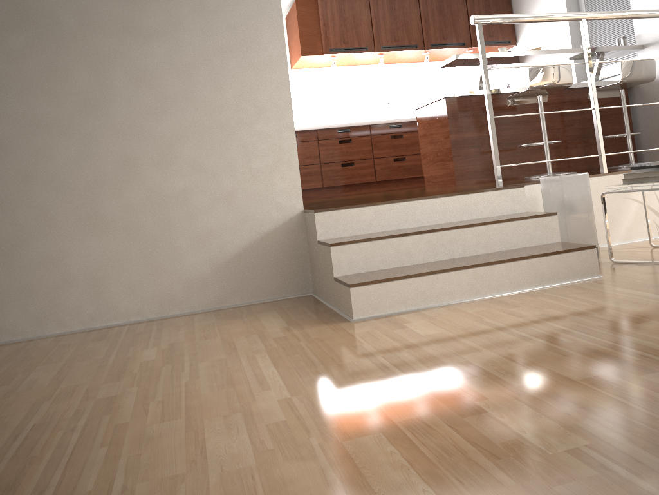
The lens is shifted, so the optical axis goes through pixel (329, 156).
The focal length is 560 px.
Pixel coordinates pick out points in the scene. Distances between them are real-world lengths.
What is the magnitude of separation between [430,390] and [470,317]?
748 millimetres

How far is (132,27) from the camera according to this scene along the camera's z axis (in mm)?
2905

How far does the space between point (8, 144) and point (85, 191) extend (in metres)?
0.42

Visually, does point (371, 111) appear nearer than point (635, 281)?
No

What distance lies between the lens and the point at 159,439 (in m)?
1.34

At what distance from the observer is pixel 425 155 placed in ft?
17.1

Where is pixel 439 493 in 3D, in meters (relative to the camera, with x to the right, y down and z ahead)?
(0.19, 0.58, 0.98)

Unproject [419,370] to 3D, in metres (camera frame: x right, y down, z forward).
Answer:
(0.26, 0.61, 1.63)

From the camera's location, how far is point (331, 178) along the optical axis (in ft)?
20.3

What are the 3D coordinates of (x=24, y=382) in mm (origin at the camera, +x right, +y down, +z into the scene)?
(-1058, 781, 1956)

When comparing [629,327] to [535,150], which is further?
[535,150]

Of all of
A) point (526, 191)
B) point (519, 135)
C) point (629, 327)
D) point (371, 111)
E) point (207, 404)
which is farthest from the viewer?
point (371, 111)

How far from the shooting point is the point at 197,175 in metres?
2.93

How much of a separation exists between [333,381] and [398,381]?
0.19m

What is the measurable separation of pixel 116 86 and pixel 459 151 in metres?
2.88

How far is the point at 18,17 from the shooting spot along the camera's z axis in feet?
9.10

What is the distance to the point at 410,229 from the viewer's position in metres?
2.81

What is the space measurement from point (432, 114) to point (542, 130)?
94 centimetres

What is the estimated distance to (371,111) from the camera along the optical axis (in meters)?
7.03

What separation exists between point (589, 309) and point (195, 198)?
1.88m

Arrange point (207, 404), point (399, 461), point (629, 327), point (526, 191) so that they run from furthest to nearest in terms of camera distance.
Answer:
point (526, 191), point (629, 327), point (207, 404), point (399, 461)

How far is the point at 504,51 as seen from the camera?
4.74 metres

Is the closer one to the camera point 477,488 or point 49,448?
point 477,488
